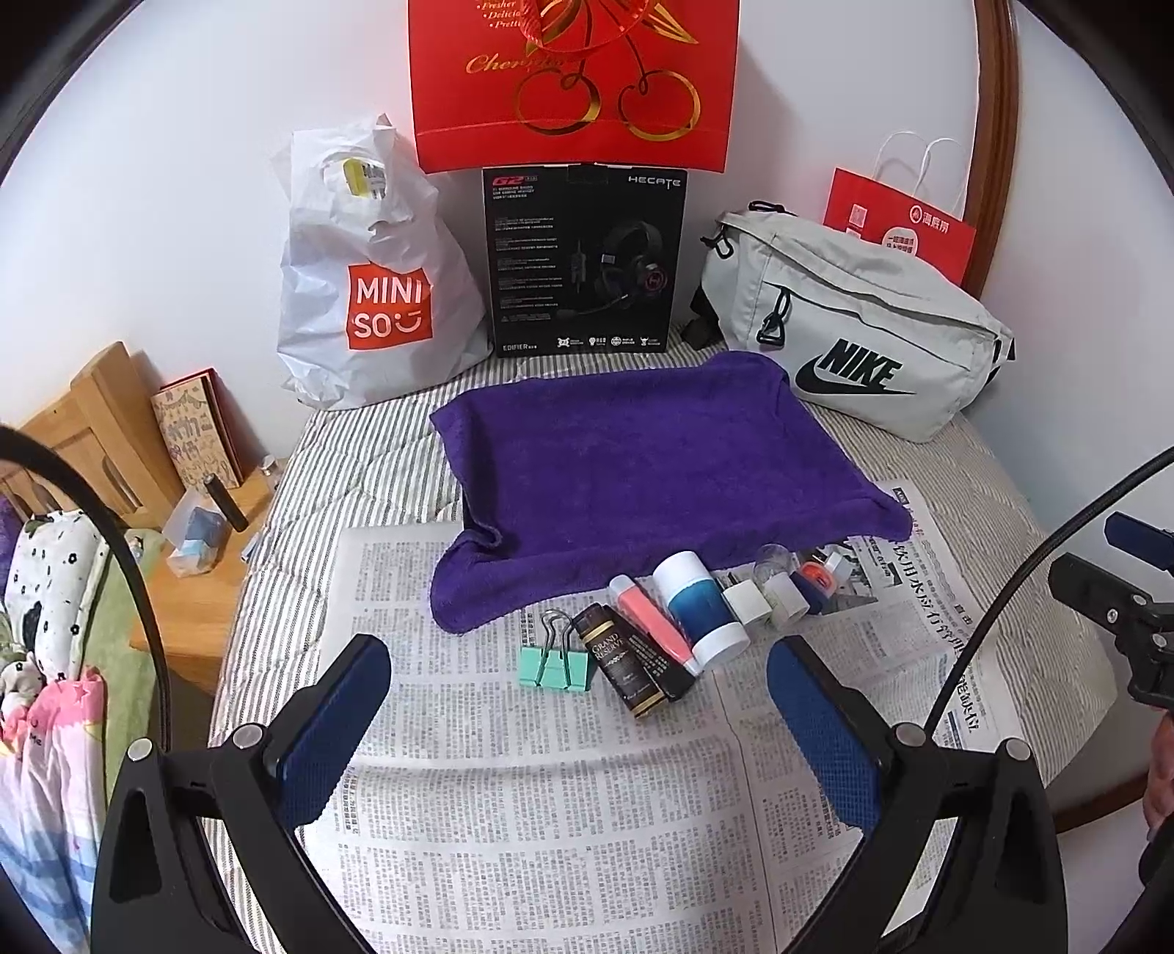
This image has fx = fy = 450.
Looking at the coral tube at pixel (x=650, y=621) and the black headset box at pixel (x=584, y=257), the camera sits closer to the coral tube.
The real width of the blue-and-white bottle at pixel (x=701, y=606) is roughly 35mm.
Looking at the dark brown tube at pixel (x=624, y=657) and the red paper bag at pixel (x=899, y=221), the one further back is the red paper bag.
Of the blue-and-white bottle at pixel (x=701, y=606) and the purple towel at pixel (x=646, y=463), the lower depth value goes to the blue-and-white bottle.
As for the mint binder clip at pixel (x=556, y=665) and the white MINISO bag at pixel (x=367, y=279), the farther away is the white MINISO bag.
